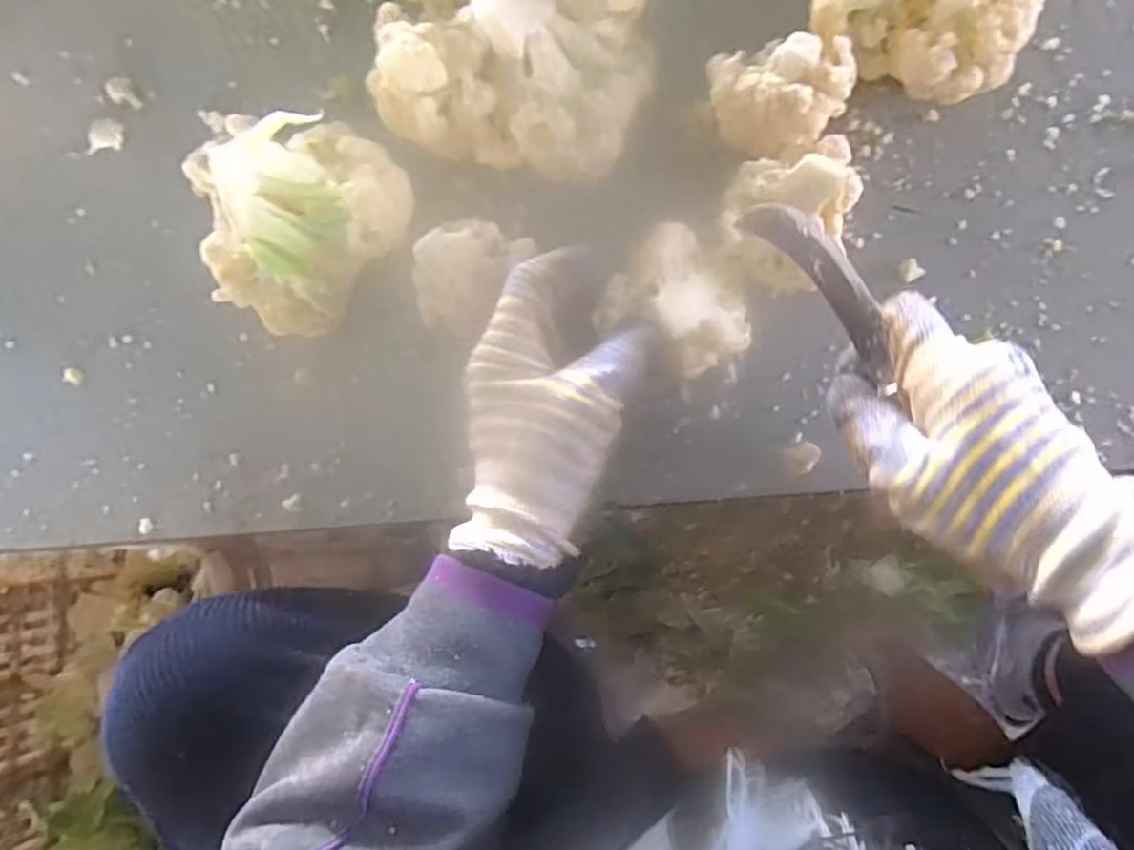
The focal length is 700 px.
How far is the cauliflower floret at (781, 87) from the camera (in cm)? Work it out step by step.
Edge pixels: (705, 73), (858, 74)
Physical size ≈ 7.1 cm
Size in the image = √((858 − 705)² + (74 − 73)²) = 153 px
Depth = focal length × physical size ÷ size in the image = 700 × 7.1 ÷ 153 = 32.5 cm
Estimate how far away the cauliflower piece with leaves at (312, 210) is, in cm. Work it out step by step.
Edge pixels: (188, 180), (410, 180)
Physical size ≈ 10.7 cm
Size in the image = 410 − 188 = 222 px
Depth = focal length × physical size ÷ size in the image = 700 × 10.7 ÷ 222 = 33.7 cm
